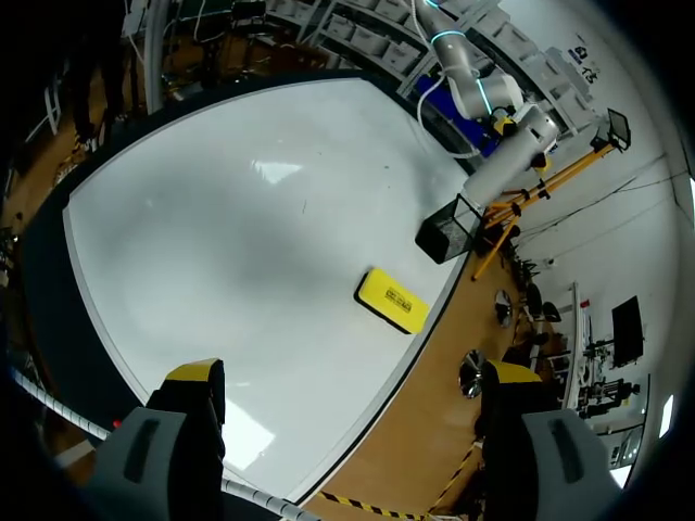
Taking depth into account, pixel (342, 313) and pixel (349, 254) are nine centimetres apart.
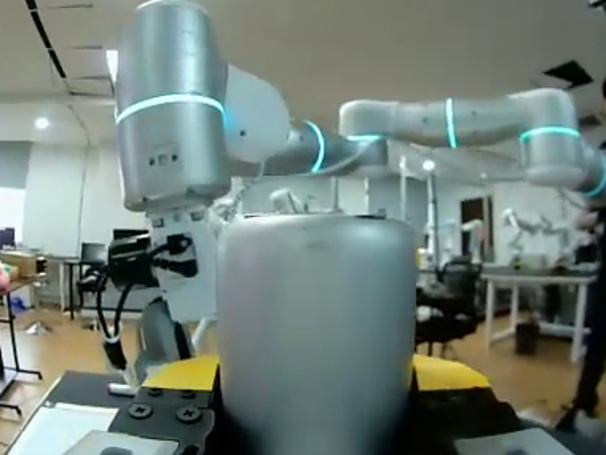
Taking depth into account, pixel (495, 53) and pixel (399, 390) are three hundred sixteen centimetres apart.
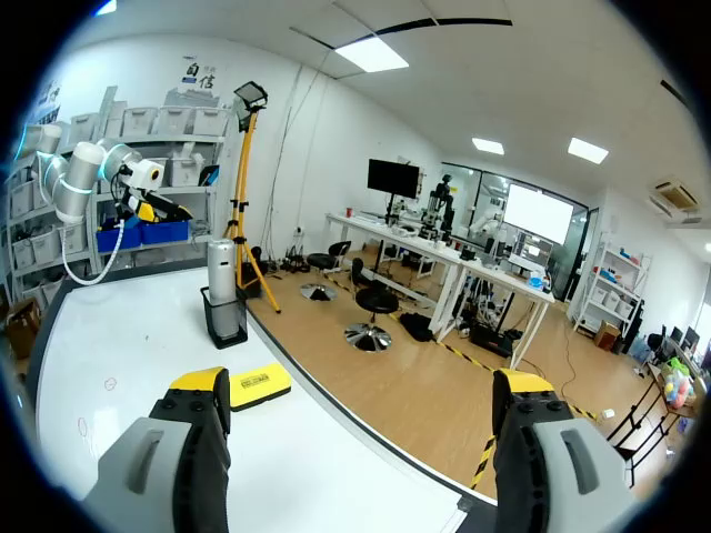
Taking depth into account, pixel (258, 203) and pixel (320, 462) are two hundred sixty-six centimetres apart.
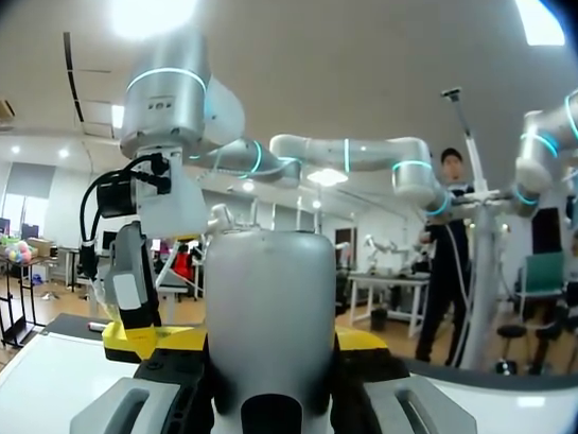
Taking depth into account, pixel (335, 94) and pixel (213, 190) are three hundred forty-one centimetres apart.
